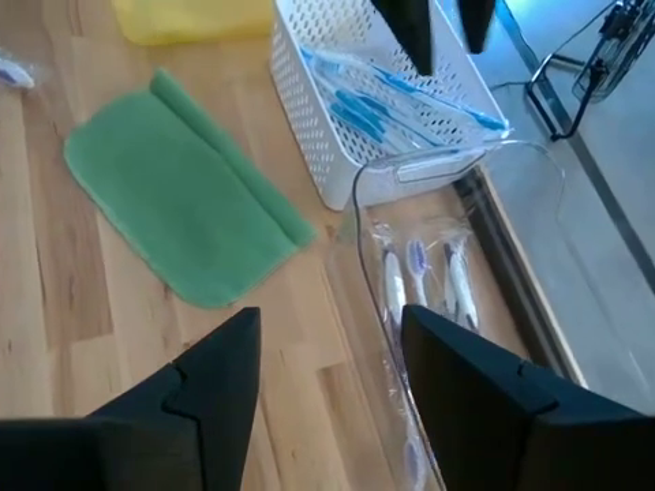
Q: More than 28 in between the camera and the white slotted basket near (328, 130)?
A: No
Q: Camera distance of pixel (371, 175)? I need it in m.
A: 0.305 m or so.
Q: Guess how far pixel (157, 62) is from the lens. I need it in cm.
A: Close to 39.2 cm.
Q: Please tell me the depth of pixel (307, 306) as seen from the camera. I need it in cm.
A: 34.7 cm or so.
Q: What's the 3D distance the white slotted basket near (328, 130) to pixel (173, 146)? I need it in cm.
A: Best guess: 13.1 cm.
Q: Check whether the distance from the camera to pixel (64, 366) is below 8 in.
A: No
